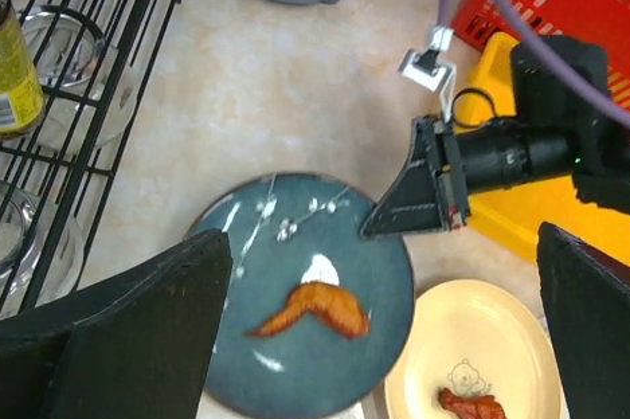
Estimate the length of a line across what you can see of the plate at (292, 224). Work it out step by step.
Actual size ≈ 20.8 cm
Edge pixels: (293, 173), (318, 418)
Apparent size = sqrt((318 - 293)^2 + (418 - 173)^2) = 246 px
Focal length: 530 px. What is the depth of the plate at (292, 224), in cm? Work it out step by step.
Depth = focal length * actual size / apparent size = 530 * 20.8 / 246 = 44.8 cm
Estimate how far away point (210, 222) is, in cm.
44.9
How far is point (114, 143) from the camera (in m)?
0.470
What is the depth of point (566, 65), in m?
0.379
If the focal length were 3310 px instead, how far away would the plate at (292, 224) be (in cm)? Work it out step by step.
Depth = focal length * actual size / apparent size = 3310 * 20.8 / 246 = 279.9 cm
